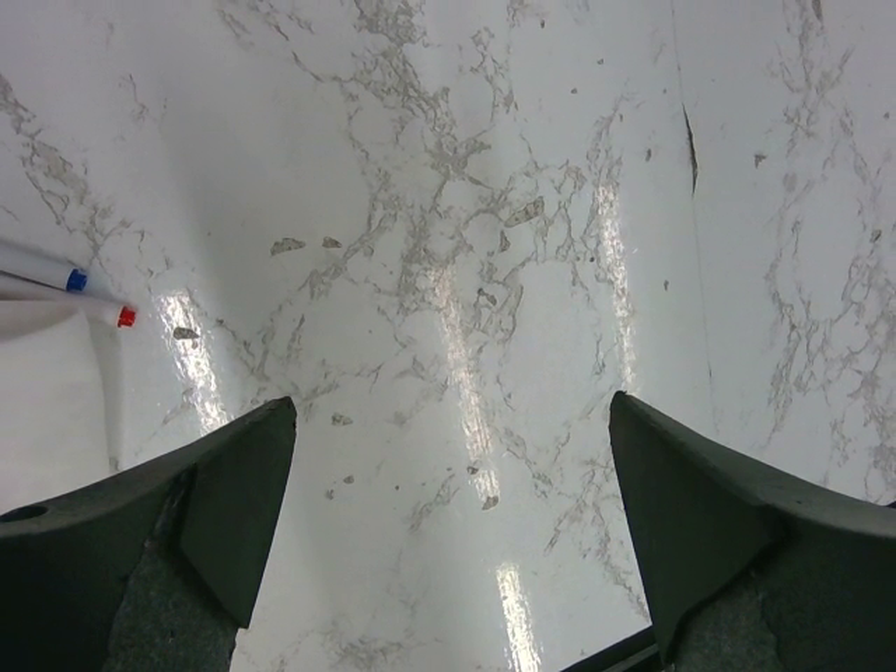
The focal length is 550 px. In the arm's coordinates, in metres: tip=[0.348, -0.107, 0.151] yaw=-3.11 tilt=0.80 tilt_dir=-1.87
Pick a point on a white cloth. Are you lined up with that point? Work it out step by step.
White cloth: pixel (53, 451)
Where the gripper would land if lowered straight down: (366, 340)
Offset right in the picture ≈ -0.128 m
Offset up in the picture ≈ -0.032 m
Picture right, in the arm's axes = (cos(yaw), sin(yaw)) = (cos(-3.11), sin(-3.11)) = (-1.000, -0.032)
Picture up, in the arm's axes = (-sin(yaw), cos(yaw)) = (0.032, -1.000)
Move = offset right * picture right + offset up * picture up = -0.128 * (-1.000, -0.032) + (-0.032) * (0.032, -1.000) = (0.127, 0.036) m
Target = tip + move = (0.348, -0.107) + (0.127, 0.036) = (0.475, -0.071) m
Length of the move = sqrt(0.127^2 + 0.036^2) = 0.132 m
Lined up (within 0.02 m)? 0.132 >= 0.02, so no
